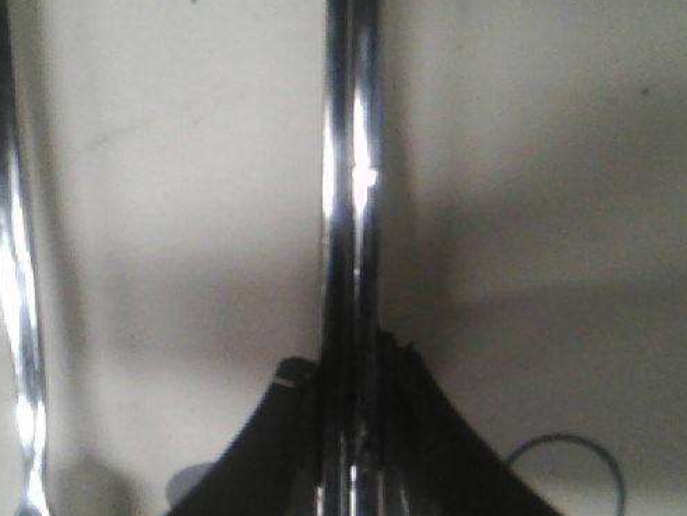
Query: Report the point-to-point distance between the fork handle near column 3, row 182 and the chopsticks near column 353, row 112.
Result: Looks like 6.6 centimetres.
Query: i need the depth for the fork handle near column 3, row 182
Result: It's roughly 12.6 centimetres from the lens.
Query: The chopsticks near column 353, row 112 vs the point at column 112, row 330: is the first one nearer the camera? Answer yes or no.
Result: yes
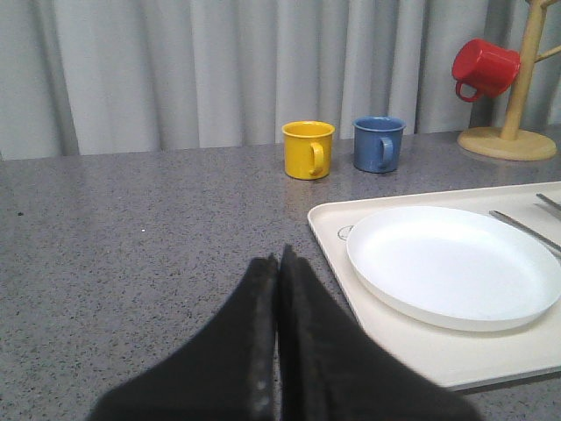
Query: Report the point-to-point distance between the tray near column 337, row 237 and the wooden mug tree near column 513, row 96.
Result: Looks like 44.7 centimetres.
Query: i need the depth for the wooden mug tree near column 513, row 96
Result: It's roughly 71.3 centimetres from the lens.
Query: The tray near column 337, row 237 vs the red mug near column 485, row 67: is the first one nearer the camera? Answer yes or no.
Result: yes
